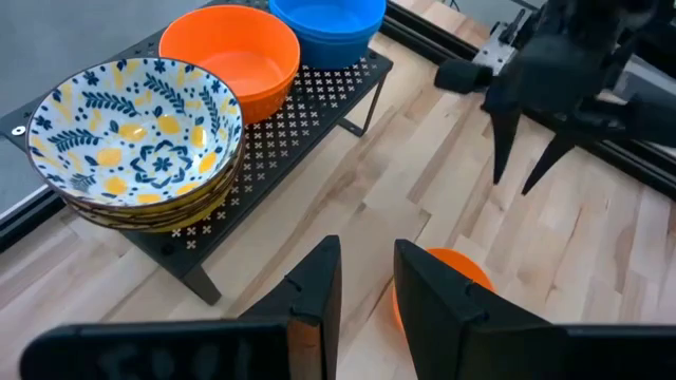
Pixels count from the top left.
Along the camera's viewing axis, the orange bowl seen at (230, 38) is 333 millimetres out.
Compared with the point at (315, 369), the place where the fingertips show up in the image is higher.
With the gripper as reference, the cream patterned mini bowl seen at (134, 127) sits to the left.
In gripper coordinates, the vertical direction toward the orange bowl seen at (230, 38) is up.
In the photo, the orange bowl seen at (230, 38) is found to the left of the gripper.
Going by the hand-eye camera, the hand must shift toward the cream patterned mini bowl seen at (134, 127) up.
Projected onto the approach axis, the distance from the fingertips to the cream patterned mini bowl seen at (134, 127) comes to 155 millimetres.
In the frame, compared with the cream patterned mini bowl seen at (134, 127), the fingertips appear lower.
